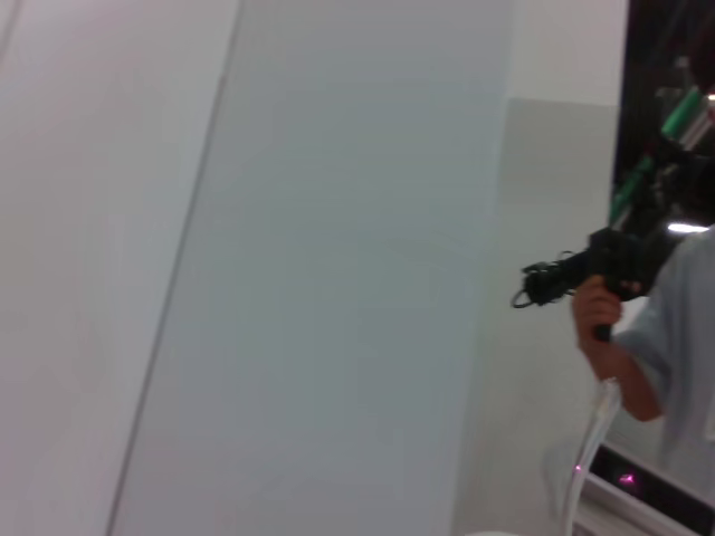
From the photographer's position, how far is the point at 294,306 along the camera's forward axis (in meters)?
0.864

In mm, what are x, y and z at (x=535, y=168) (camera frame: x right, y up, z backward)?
(538, 299, -1979)

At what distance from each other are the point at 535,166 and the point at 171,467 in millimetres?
1480

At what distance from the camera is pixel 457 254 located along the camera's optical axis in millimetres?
860

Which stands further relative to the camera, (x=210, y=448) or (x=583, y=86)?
(x=583, y=86)

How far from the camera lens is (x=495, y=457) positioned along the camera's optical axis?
1.764 meters

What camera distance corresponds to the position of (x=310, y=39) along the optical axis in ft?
3.144

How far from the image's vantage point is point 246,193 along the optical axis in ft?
2.996

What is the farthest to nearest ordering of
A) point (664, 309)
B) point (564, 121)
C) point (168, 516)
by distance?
point (564, 121), point (664, 309), point (168, 516)

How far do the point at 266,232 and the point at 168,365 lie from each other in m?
0.210

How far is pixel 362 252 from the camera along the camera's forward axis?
87.3 centimetres

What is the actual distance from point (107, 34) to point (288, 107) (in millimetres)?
303

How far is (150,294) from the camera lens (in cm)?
83.7

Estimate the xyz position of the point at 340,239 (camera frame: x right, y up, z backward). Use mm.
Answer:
(-12, 41, -881)

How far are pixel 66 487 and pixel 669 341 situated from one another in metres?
0.870

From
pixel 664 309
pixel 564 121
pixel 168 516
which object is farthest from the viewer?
pixel 564 121

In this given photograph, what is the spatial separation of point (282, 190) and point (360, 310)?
0.197 metres

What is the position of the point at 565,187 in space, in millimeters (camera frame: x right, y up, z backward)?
(618, 241, -1957)

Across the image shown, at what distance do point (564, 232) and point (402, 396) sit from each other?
1.252 m

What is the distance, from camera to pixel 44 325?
2.052 feet

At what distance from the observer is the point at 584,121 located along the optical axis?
6.589 feet

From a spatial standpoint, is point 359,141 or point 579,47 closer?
point 359,141
